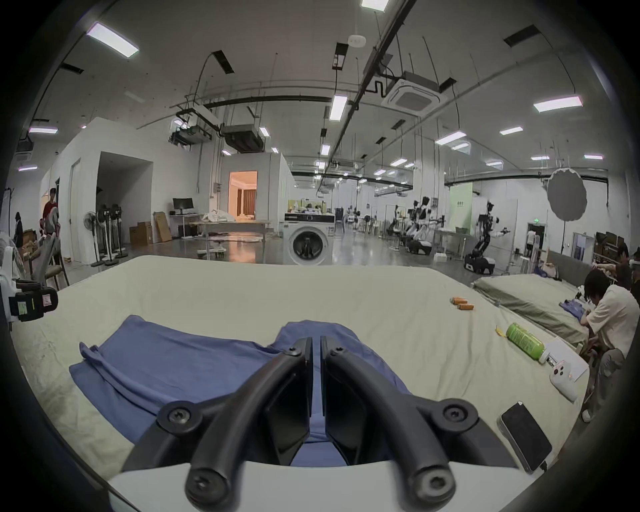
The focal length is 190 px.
farther of the spot at (317, 100) and the spot at (277, 163)	The spot at (277, 163).
proximity winner the spot at (337, 165) vs the spot at (229, 297)	The spot at (229, 297).
the spot at (379, 283) camera depth	2.7 ft.
range to the spot at (298, 311)	1.8 ft.
the spot at (274, 207) distance to camera	21.9 ft.
